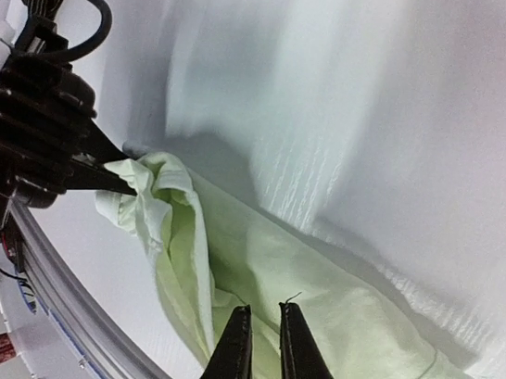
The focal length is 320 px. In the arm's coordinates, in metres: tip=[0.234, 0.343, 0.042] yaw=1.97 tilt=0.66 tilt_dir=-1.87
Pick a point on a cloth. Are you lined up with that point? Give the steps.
Cloth: pixel (220, 256)
Where the gripper would land if lowered straight down: (316, 273)
Offset right in the image: about -0.045 m
Offset up in the image: about 0.004 m
Image right, in the arm's axes = (cos(yaw), sin(yaw)) = (cos(1.97), sin(1.97)) = (-0.389, 0.921)
Image up, in the arm's axes = (-sin(yaw), cos(yaw)) = (-0.921, -0.389)
Move = offset right * image right + offset up * image up = -0.045 * (-0.389, 0.921) + 0.004 * (-0.921, -0.389) = (0.014, -0.043) m
Goal = tip + move = (0.234, 0.343) + (0.014, -0.043) = (0.248, 0.300) m
Distance to move = sqrt(0.014^2 + (-0.043)^2) = 0.045 m
Lined up (within 0.02 m)? 0.045 >= 0.02, so no
